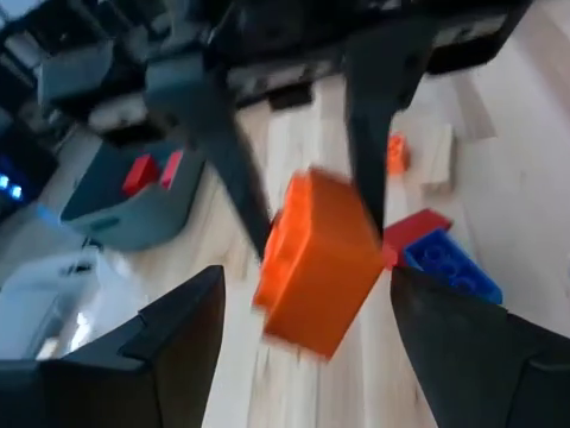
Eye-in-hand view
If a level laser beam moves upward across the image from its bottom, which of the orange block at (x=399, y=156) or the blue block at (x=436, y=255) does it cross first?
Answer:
The blue block
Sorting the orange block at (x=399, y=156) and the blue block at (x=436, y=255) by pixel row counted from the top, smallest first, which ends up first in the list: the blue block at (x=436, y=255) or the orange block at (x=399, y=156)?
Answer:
The orange block
